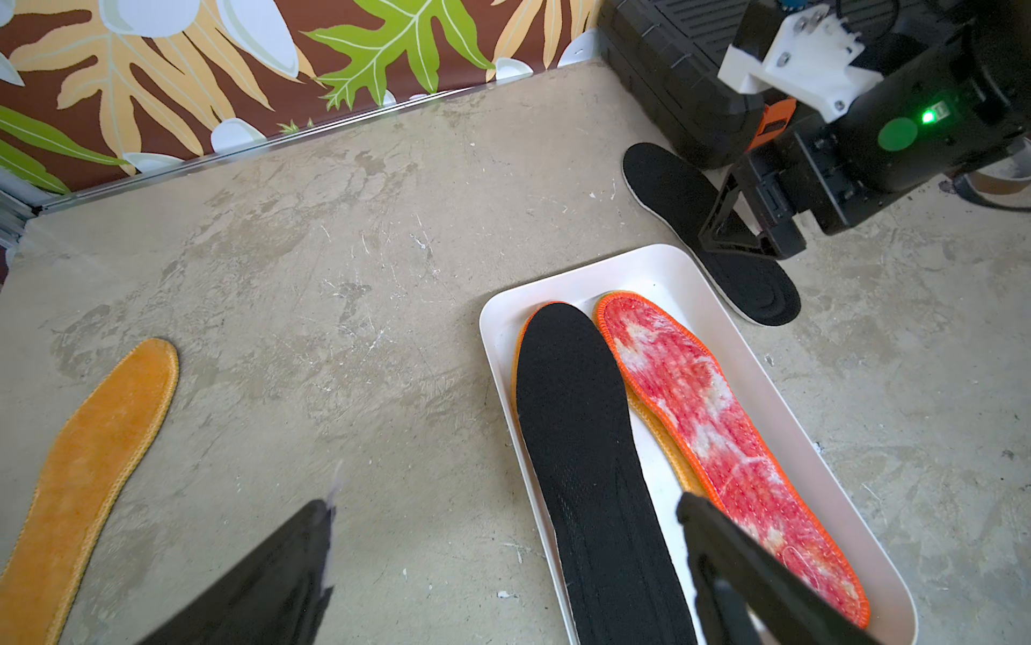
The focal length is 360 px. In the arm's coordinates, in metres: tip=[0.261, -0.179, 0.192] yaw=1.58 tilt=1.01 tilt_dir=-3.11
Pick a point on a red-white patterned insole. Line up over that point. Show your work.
Red-white patterned insole: at (671, 368)
Spot straight below the gripper: (523, 538)
Gap right in the image ≈ 0.119 m
Gap up in the image ≈ 0.108 m
Image right, in the arm's axes = (cos(yaw), sin(yaw)) = (cos(1.58), sin(1.58)) = (-0.009, 1.000)
Image up, in the arm's axes = (-sin(yaw), cos(yaw)) = (-1.000, -0.009)
Move = gap right × image right + gap up × image up = 0.119 × (-0.009, 1.000) + 0.108 × (-1.000, -0.009) = (-0.109, 0.118) m
Target = tip + move = (0.261, -0.179) + (-0.109, 0.118) = (0.152, -0.061) m
Length of the move = √((-0.109)² + 0.118²) = 0.161 m
Lined up already (within 0.02 m)? 0.161 ≥ 0.02, so no
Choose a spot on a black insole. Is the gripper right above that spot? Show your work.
Black insole: at (628, 603)
Spot straight below the gripper: (523, 538)
Gap right in the image ≈ 0.063 m
Gap up in the image ≈ -0.032 m
Image right, in the arm's axes = (cos(yaw), sin(yaw)) = (cos(1.58), sin(1.58)) = (-0.009, 1.000)
Image up, in the arm's axes = (-sin(yaw), cos(yaw)) = (-1.000, -0.009)
Move = gap right × image right + gap up × image up = 0.063 × (-0.009, 1.000) + (-0.032) × (-1.000, -0.009) = (0.031, 0.063) m
Target = tip + move = (0.261, -0.179) + (0.031, 0.063) = (0.292, -0.116) m
Length of the move = √(0.031² + 0.063²) = 0.070 m
Lined up (within 0.02 m)? 0.070 ≥ 0.02, so no
